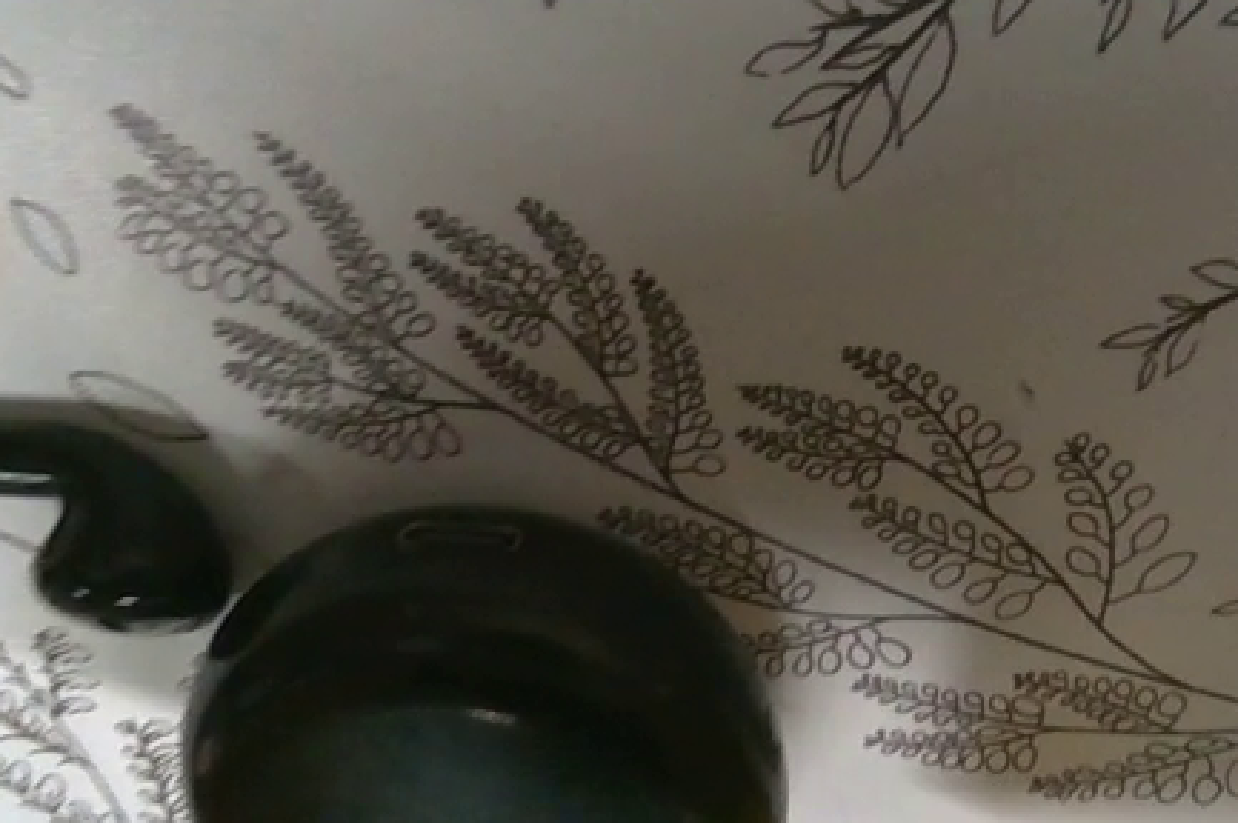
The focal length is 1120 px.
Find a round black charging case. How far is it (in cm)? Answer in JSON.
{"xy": [487, 755], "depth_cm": 8.0}
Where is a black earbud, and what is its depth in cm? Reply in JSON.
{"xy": [138, 530], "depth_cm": 8.9}
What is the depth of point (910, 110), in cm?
7.1
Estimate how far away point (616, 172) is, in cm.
7.6
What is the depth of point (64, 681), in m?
0.11
